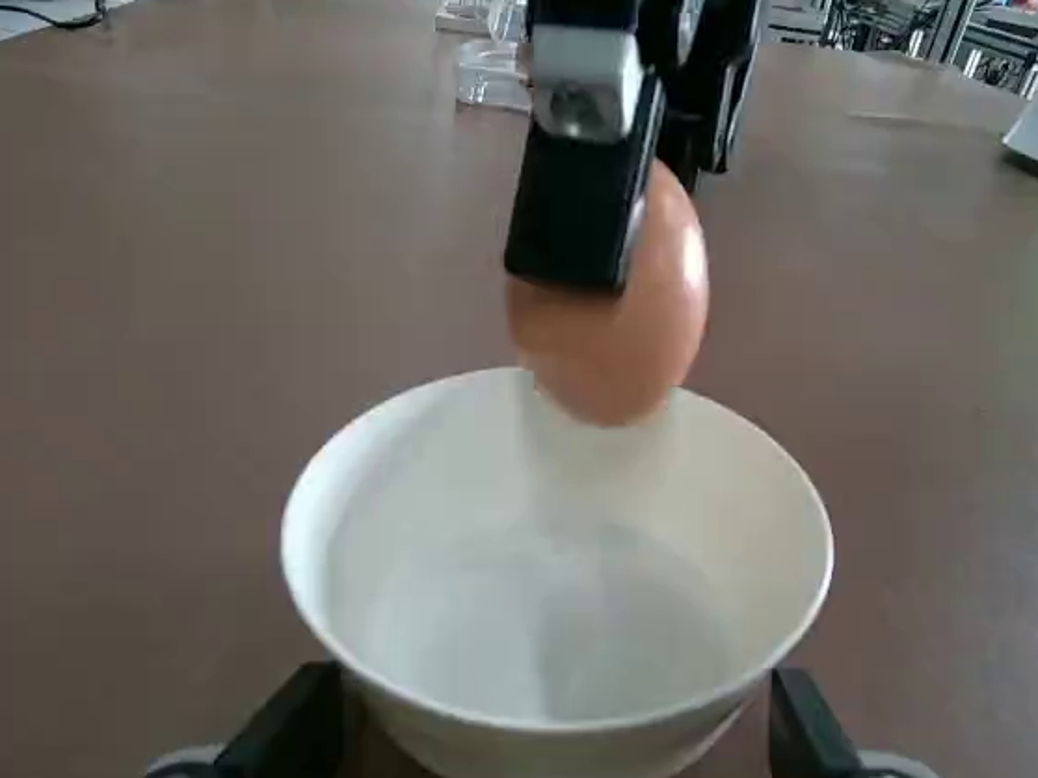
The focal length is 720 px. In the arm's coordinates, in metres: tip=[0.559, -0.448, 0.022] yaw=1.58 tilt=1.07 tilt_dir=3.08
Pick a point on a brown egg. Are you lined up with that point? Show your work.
Brown egg: pixel (607, 356)
Spot straight below the gripper: (552, 716)
Error right in the image: about 0.003 m
Error up in the image: about 0.044 m
Image right, in the arm's axes = (cos(yaw), sin(yaw)) = (cos(1.58), sin(1.58)) = (-0.009, 1.000)
Image up, in the arm's axes = (-sin(yaw), cos(yaw)) = (-1.000, -0.009)
Move = error right * image right + error up * image up = 0.003 * (-0.009, 1.000) + 0.044 * (-1.000, -0.009) = (-0.044, 0.003) m
Goal = tip + move = (0.559, -0.448) + (-0.044, 0.003) = (0.515, -0.445) m
Distance to move = sqrt((-0.044)^2 + 0.003^2) = 0.044 m
Lined up (within 0.02 m)? 0.044 >= 0.02, so no
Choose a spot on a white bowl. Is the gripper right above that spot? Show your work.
White bowl: pixel (558, 598)
Spot straight below the gripper: (552, 716)
Error right in the image: about -0.001 m
Error up in the image: about 0.032 m
Image right, in the arm's axes = (cos(yaw), sin(yaw)) = (cos(1.58), sin(1.58)) = (-0.009, 1.000)
Image up, in the arm's axes = (-sin(yaw), cos(yaw)) = (-1.000, -0.009)
Move = error right * image right + error up * image up = -0.001 * (-0.009, 1.000) + 0.032 * (-1.000, -0.009) = (-0.032, -0.001) m
Goal = tip + move = (0.559, -0.448) + (-0.032, -0.001) = (0.527, -0.449) m
Distance to move = sqrt((-0.032)^2 + (-0.001)^2) = 0.032 m
Lined up (within 0.02 m)? 0.032 >= 0.02, so no
